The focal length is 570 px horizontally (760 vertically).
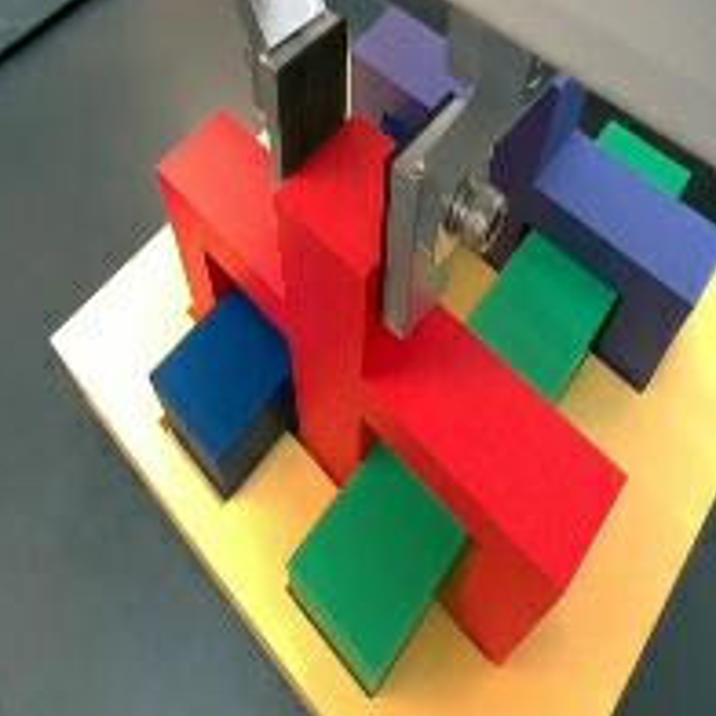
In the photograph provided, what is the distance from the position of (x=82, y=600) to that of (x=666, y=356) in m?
0.262

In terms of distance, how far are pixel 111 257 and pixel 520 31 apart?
0.968ft

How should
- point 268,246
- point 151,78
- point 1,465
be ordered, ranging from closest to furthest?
point 268,246 < point 1,465 < point 151,78

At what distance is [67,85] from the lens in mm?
379

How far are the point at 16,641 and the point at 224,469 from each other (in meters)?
0.128

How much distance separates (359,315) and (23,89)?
0.354 metres

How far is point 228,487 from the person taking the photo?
0.204 metres

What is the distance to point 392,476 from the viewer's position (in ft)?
0.611

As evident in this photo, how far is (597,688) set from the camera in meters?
0.187

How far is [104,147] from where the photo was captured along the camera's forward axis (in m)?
0.355

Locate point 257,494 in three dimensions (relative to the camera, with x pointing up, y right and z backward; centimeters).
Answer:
(-3.8, -3.8, -21.1)

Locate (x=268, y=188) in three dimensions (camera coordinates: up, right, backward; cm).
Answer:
(4.3, -3.0, -19.0)

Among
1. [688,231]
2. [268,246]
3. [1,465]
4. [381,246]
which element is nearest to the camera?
[381,246]

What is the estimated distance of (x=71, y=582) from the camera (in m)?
0.249

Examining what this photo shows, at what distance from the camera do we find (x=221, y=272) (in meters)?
0.210

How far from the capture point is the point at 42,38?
0.399m

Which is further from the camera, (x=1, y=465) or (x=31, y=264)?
(x=31, y=264)

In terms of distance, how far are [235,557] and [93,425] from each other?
4.83 inches

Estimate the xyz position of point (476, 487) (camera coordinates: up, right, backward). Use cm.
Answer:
(-2.5, 3.0, -14.6)

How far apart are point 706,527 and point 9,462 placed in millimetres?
332

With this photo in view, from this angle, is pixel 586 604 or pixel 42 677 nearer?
pixel 586 604

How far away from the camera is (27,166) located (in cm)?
34.9

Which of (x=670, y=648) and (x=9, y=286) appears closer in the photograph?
(x=670, y=648)
